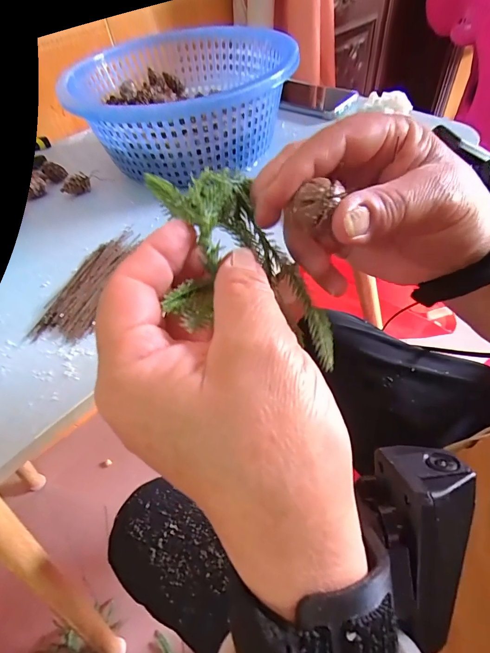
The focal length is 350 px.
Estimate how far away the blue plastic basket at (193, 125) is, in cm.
44.5
